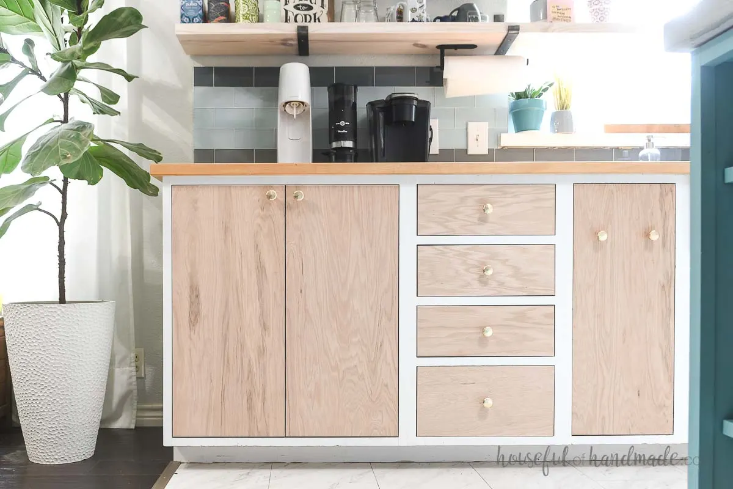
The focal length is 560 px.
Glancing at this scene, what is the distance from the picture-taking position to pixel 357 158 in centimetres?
223

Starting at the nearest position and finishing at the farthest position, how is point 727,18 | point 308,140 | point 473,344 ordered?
1. point 727,18
2. point 473,344
3. point 308,140

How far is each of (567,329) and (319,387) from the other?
787 millimetres

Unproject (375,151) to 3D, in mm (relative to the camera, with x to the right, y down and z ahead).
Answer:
(33, -342, 2062)

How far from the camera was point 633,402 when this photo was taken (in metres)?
1.74

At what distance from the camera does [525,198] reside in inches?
68.6

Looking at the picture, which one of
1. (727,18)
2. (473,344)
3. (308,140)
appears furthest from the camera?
(308,140)

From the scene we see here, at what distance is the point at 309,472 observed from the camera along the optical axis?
174 centimetres

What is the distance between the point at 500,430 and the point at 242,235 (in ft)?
3.27

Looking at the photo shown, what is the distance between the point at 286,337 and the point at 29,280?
1148 mm

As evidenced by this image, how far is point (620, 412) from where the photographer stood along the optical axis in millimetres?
1740

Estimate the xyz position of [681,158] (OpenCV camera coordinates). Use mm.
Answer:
(1273, -346, 2268)

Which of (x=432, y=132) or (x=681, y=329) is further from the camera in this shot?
(x=432, y=132)

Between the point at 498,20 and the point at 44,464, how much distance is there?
222 centimetres

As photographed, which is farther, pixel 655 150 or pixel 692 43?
pixel 655 150

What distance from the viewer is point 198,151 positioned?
7.31ft

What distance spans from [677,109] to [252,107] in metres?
1.72

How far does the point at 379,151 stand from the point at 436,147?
0.32 meters

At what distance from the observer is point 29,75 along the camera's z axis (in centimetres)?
219

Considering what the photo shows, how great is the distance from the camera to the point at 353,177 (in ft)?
5.70

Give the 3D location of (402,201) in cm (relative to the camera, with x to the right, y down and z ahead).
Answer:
(11, -13, 174)

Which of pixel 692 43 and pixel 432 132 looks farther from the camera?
pixel 432 132

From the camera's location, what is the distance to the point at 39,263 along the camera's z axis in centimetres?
217
